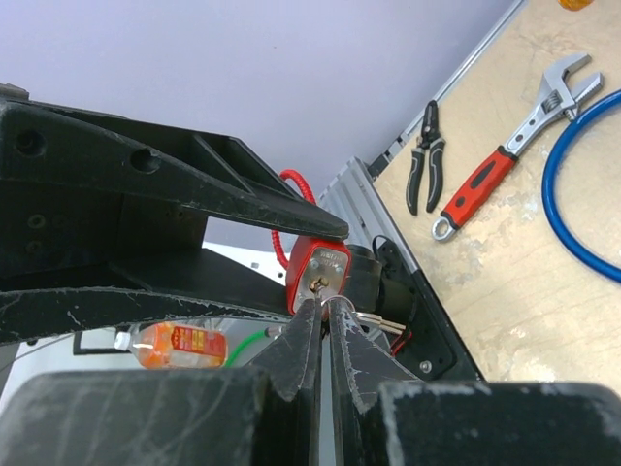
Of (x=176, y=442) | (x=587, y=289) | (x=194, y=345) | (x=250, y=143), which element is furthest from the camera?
(x=194, y=345)

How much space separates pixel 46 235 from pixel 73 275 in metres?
0.017

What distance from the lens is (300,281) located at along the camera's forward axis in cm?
16.5

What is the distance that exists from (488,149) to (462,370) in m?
0.266

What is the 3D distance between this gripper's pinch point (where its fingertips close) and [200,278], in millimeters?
63

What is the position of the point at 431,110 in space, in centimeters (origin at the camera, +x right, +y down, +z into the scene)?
(17.4, -17.6, 59.8)

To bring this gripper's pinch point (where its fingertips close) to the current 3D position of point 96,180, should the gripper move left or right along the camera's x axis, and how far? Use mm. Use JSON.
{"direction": "left", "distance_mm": 76}

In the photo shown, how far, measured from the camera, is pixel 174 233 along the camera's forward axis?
0.200 meters

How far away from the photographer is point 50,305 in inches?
5.88

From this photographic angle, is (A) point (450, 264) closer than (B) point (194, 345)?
Yes

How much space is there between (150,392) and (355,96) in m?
0.654

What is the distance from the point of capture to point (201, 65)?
1.853 feet

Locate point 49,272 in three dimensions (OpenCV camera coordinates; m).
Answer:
(-0.096, 0.015, 0.159)

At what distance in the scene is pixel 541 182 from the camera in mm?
438

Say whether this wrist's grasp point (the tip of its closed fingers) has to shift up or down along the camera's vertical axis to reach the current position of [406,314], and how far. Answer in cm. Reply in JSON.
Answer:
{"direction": "down", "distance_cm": 6.9}

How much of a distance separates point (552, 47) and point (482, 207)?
0.672ft

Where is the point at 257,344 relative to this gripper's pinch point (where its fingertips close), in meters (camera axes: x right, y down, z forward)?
(-0.101, 0.174, 0.623)

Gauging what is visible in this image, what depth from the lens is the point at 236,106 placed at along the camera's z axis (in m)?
0.614

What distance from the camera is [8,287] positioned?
5.67 inches

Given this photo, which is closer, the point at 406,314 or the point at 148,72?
the point at 406,314

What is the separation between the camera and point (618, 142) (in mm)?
387

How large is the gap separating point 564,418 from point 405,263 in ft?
1.741

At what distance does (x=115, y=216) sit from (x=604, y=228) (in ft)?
1.325

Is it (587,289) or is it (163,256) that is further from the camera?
(587,289)

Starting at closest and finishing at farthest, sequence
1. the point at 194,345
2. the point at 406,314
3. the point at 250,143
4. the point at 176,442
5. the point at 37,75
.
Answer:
the point at 176,442 → the point at 406,314 → the point at 37,75 → the point at 250,143 → the point at 194,345

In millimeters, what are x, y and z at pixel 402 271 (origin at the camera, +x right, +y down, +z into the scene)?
(120, 50, 544)

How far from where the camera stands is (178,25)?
1.728 ft
